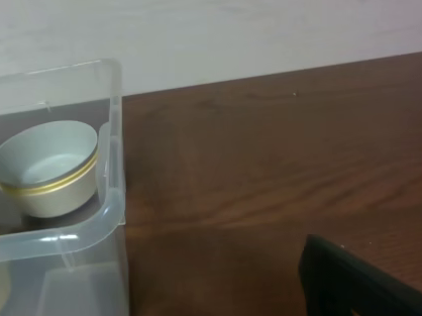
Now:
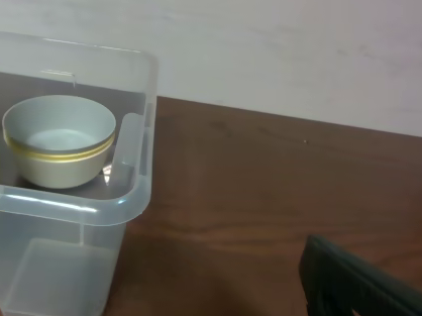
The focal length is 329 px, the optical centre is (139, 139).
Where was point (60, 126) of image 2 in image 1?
[49, 154]
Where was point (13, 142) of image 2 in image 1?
[4, 186]
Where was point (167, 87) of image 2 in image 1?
[146, 82]
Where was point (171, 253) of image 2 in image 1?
[184, 246]
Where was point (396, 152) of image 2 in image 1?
[389, 77]
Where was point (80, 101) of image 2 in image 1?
[60, 124]
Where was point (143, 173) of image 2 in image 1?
[115, 184]
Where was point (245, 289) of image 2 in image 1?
[264, 259]
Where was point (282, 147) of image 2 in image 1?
[273, 107]
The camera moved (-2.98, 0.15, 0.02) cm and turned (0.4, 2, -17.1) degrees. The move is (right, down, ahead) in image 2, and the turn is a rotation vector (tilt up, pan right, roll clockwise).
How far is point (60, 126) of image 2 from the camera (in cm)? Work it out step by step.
Same point in image 1: (49, 154)
Lens distortion: small
Without the rotation = (49, 154) rotated by (-0.4, -2, 17.1) degrees = (36, 127)
Parallax in x = 36 - 60 = -24 px
Pixels from centre = 36 - 139 = -103 px
Depth = (focal length * move right - pixels from centre * move ahead) / parallax = (329 * (-2.98) - (-103) * 0.02) / (-24) = (-980.42 - (-2.06)) / (-24) = -978.36 / (-24) = 40.8 cm
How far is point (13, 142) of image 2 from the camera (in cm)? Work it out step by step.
Same point in image 1: (4, 186)
Lens distortion: small
Without the rotation = (4, 186) rotated by (-0.4, -2, 17.1) degrees = (-18, 145)
Parallax in x = -18 - 13 = -31 px
Pixels from centre = -18 - 139 = -157 px
Depth = (focal length * move right - pixels from centre * move ahead) / parallax = (329 * (-2.98) - (-157) * 0.02) / (-31) = (-980.42 - (-3.14)) / (-31) = -977.28 / (-31) = 31.5 cm
